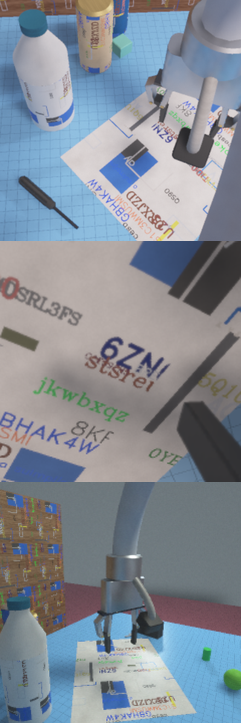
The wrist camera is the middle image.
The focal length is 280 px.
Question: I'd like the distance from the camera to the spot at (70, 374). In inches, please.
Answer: 5.8 in

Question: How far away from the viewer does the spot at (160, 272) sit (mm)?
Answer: 128 mm

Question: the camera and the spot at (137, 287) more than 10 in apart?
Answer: Nope

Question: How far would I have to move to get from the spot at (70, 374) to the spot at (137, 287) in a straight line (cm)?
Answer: 5.5 cm

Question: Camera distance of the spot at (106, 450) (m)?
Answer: 0.182 m

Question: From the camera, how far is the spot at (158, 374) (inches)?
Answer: 6.2 in

